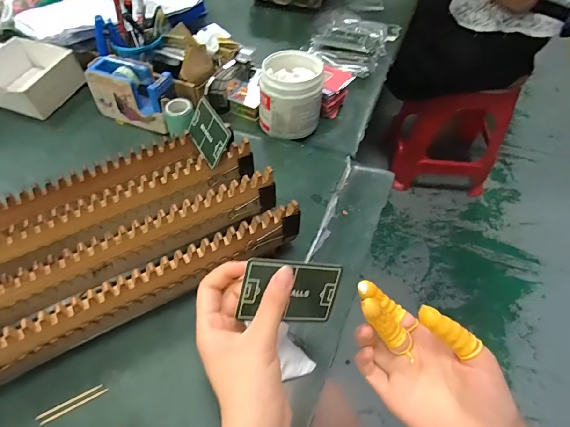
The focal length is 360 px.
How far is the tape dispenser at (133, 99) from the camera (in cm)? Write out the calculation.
Endpoints: (87, 66), (172, 92)
Real size: about 13.8 cm
Apparent size = sqrt((172 - 87)^2 + (92 - 66)^2) = 89 px
Distance = focal length * real size / apparent size = 360 * 13.8 / 89 = 55.8 cm
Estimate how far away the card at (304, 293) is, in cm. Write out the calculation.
Endpoints: (241, 288), (336, 295)
Real size: about 7.7 cm
Apparent size = sqrt((336 - 241)^2 + (295 - 288)^2) = 95 px
Distance = focal length * real size / apparent size = 360 * 7.7 / 95 = 29.2 cm
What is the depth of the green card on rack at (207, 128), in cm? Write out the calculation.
Endpoints: (202, 97), (213, 169)
Real size: about 8.7 cm
Apparent size = sqrt((213 - 202)^2 + (169 - 97)^2) = 73 px
Distance = focal length * real size / apparent size = 360 * 8.7 / 73 = 42.9 cm
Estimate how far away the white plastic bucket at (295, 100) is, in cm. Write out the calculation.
Endpoints: (291, 49), (291, 140)
Real size: about 14.0 cm
Apparent size = 140 - 49 = 91 px
Distance = focal length * real size / apparent size = 360 * 14.0 / 91 = 55.4 cm
